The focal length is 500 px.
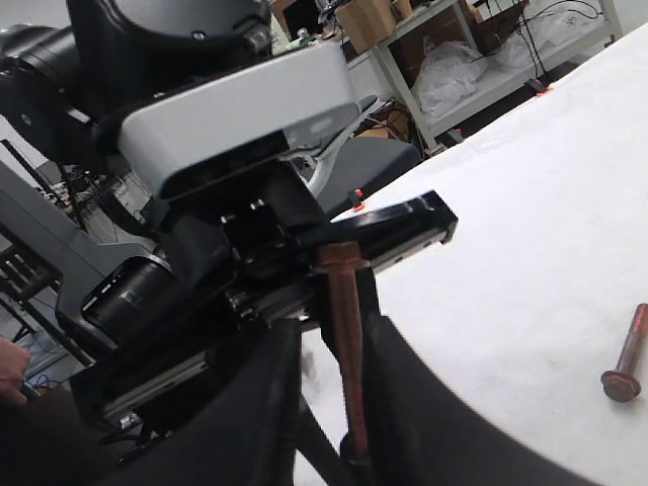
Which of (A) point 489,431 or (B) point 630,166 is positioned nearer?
(A) point 489,431

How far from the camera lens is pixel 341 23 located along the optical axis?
2.152 metres

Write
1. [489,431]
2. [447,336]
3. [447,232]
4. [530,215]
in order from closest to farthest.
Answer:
[489,431], [447,232], [447,336], [530,215]

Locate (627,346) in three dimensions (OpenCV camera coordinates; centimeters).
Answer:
(18.1, 7.7, 30.3)

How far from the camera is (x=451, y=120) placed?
235.6 cm

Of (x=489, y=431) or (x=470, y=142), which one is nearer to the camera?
(x=489, y=431)

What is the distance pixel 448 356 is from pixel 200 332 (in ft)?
0.894

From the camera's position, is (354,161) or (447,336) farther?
(354,161)

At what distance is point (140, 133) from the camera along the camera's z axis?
133 mm

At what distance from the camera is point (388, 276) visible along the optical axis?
524 mm

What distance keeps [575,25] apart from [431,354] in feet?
7.594

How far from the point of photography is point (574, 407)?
0.979ft

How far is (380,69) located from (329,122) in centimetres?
252.7

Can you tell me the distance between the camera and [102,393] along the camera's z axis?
0.516ft

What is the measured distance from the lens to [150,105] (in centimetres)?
13.4

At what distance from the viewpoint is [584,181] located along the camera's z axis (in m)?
0.472

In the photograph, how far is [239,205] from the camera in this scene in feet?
0.539

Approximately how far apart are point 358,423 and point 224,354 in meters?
0.047

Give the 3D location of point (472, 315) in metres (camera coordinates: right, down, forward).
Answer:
(0.118, 0.079, 0.408)

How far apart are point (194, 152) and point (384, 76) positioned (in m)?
2.542

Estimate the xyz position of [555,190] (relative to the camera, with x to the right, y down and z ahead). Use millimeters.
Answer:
(221, -28, 485)

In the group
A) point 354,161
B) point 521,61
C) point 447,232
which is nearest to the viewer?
point 447,232

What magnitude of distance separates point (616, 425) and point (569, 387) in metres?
0.037
